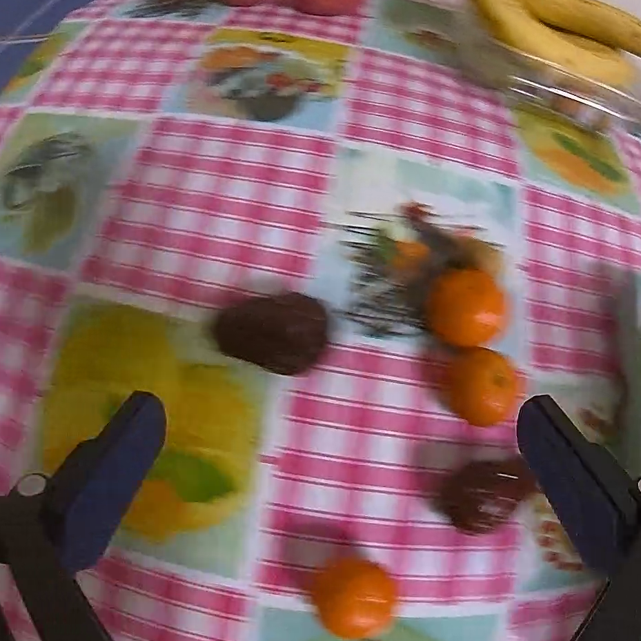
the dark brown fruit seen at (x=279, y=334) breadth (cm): 3
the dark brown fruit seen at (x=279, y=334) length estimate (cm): 5
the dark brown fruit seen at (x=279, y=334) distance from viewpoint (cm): 17
